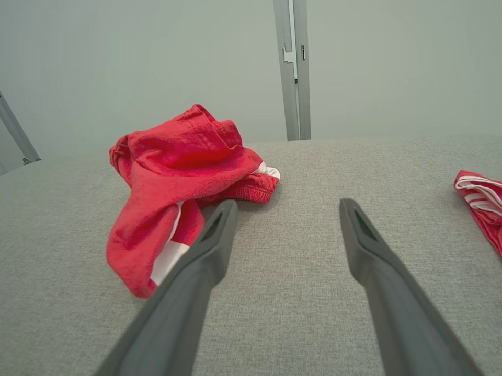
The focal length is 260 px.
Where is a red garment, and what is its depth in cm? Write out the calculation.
Position in the image: (184, 163)
Edges: (109, 237), (239, 134)
Size in the image = sqrt((239 - 109)**2 + (237 - 134)**2) = 166 px
Real size ~ 16.2 cm
Depth = focal length * real size / size in the image = 260 * 16.2 / 166 = 25.4 cm
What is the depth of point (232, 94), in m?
0.747
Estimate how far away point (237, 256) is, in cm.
24.4
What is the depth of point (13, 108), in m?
0.861
